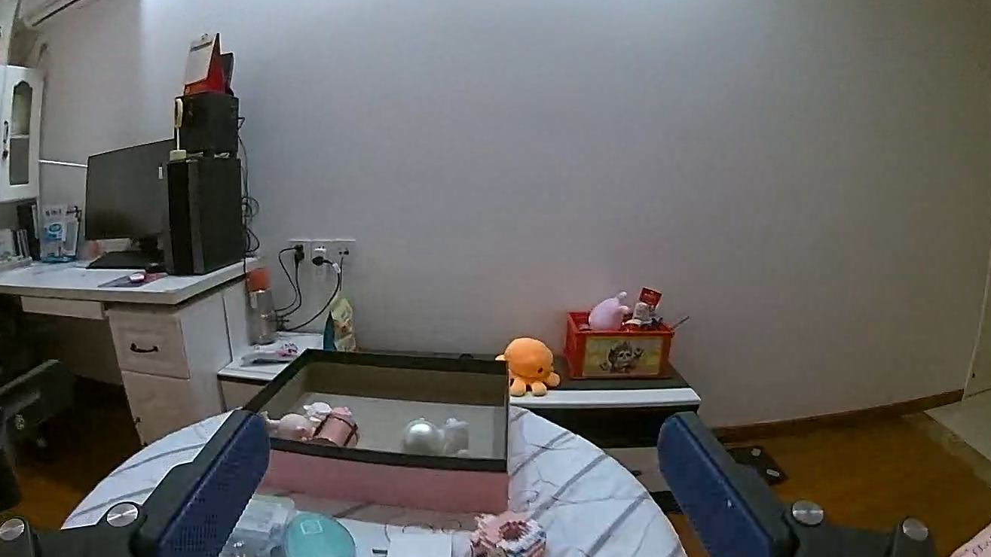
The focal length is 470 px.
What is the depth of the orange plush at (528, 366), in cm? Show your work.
Physical span: about 17.5 cm
Edge pixels: (518, 339), (539, 395)
Span in the image = sqrt((539 - 518)^2 + (395 - 339)^2) = 60 px
Depth = focal length * physical span / span in the image = 470 * 17.5 / 60 = 137.1 cm
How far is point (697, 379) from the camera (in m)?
1.594
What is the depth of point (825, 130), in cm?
135.9
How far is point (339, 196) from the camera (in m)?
1.539
